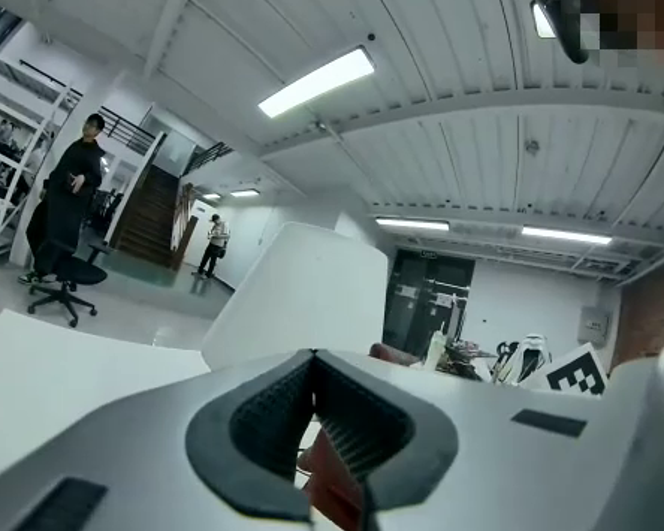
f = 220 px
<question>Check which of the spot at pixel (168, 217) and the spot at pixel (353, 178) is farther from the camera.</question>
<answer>The spot at pixel (168, 217).</answer>
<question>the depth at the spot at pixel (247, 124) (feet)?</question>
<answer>9.0 ft.</answer>
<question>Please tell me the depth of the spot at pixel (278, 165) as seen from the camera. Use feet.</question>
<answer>About 12.0 ft from the camera.</answer>
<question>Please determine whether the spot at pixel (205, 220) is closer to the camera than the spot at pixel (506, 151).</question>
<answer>No.</answer>
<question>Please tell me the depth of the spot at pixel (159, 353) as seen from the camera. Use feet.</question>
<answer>Around 1.6 ft.</answer>
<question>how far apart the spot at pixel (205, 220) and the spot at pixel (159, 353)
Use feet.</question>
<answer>Around 15.5 ft.</answer>
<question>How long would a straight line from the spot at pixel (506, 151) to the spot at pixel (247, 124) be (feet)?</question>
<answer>About 10.9 ft apart.</answer>
